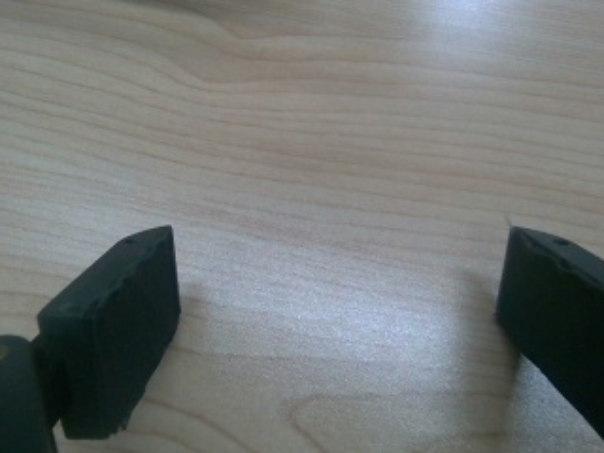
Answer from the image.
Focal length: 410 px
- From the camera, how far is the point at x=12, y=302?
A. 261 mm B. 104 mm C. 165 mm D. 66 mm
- B
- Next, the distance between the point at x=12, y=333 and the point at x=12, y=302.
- 8 mm.
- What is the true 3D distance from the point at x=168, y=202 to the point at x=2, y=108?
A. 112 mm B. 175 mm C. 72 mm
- C
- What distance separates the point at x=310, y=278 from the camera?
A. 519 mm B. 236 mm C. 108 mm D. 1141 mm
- C
